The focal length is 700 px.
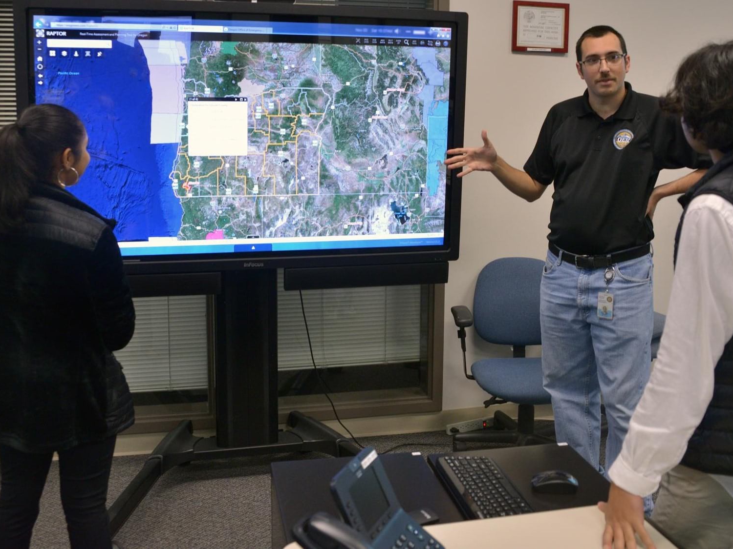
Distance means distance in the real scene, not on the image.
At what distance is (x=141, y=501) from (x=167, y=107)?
1.57 meters

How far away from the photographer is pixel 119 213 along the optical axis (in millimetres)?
2639

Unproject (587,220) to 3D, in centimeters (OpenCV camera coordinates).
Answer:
(76, -19, 239)

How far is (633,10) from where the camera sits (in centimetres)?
357

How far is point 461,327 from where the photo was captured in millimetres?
3190

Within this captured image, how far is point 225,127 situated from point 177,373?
138 centimetres

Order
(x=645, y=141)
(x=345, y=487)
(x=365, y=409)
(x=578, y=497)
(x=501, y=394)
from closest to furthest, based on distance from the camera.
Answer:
(x=345, y=487) < (x=578, y=497) < (x=645, y=141) < (x=501, y=394) < (x=365, y=409)

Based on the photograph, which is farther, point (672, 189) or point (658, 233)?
point (658, 233)

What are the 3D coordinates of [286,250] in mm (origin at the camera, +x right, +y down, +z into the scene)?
(-318, -97, 2782)

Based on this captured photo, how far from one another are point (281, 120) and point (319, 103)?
0.55 feet

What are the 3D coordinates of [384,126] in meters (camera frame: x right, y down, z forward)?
(0.07, -0.59, 2.81)

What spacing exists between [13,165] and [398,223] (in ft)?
4.96

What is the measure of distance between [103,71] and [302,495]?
1.85 m

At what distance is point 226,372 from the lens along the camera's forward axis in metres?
2.94

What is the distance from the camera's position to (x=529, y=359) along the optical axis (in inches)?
130

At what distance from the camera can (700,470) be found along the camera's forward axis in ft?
4.11

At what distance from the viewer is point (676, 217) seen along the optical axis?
3.79 m

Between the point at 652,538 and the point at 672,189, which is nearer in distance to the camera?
the point at 652,538

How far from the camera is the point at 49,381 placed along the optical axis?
6.02 feet

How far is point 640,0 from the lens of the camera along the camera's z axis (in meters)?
3.58

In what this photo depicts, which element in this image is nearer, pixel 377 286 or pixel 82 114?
pixel 82 114

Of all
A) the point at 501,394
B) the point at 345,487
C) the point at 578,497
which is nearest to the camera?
the point at 345,487

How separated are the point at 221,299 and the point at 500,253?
4.85 feet
